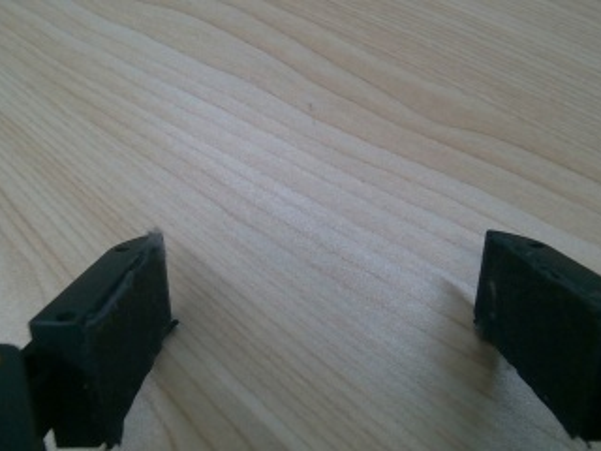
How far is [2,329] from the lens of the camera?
99 millimetres

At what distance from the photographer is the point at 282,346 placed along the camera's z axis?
0.099m

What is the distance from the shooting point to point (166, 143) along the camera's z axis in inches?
5.19

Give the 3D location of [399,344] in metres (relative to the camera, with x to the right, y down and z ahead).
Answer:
(0.024, 0.029, 0.100)

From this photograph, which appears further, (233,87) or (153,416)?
(233,87)

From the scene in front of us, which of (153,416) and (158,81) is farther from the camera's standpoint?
(158,81)

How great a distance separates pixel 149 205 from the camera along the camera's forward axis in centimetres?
12.0

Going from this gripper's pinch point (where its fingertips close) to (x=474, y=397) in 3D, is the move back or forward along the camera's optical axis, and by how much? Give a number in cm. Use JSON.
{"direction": "back", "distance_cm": 1.9}

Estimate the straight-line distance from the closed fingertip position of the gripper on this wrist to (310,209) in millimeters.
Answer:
13

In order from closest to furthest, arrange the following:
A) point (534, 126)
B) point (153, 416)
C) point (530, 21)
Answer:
point (153, 416)
point (534, 126)
point (530, 21)

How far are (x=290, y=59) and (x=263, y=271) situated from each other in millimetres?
85

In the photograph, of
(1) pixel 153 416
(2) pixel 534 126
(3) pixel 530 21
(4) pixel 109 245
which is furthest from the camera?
(3) pixel 530 21

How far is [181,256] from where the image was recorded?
0.112 metres

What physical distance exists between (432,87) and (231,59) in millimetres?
73

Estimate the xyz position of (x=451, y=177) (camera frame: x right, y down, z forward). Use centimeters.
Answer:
(4.6, -1.5, 12.6)

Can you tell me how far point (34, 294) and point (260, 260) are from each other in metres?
0.060

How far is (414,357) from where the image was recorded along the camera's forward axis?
0.322 ft

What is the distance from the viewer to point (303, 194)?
0.123 metres

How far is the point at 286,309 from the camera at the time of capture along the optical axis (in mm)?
104

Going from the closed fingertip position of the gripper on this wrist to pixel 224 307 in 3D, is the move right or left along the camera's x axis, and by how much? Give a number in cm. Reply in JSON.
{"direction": "left", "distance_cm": 2.5}

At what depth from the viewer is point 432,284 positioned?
4.28 inches

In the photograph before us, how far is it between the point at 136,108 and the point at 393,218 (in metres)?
0.095

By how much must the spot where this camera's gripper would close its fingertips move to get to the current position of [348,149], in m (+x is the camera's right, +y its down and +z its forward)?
(0.010, -0.031, 0.018)

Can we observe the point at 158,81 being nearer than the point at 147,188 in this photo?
No

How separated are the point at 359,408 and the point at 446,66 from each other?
121 mm

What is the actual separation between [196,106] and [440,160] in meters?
0.083

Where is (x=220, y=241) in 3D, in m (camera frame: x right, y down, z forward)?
(-0.022, 0.004, 0.114)
